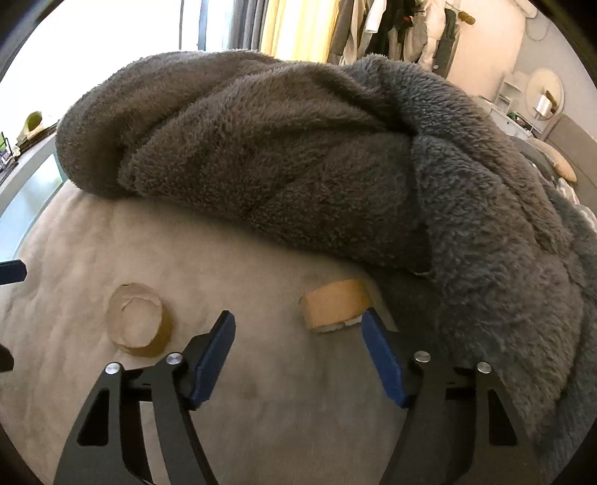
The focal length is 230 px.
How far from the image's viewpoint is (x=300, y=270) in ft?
0.57

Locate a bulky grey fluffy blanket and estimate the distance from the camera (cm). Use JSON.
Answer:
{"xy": [298, 167], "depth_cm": 13.0}

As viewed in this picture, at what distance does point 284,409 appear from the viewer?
0.11 m

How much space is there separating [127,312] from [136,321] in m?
0.01

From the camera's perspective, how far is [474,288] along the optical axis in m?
0.08

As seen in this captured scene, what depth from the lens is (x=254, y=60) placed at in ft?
0.49

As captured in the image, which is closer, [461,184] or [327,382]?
[461,184]

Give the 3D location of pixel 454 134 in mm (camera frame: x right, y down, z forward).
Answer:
(84, -63, 91)

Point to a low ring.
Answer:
[138, 322]

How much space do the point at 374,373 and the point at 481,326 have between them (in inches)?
3.43

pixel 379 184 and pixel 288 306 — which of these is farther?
pixel 288 306

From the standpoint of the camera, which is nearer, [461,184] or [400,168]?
[461,184]

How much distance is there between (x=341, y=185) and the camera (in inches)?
5.19

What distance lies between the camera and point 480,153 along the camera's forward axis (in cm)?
8.0

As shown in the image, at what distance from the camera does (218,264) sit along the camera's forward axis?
16.5 cm

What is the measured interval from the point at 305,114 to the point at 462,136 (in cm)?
9.3

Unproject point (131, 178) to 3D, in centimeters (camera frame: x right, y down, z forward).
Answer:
(-12.5, -5.5, 13.2)

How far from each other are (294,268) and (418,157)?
0.385 feet

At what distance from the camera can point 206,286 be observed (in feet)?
0.50
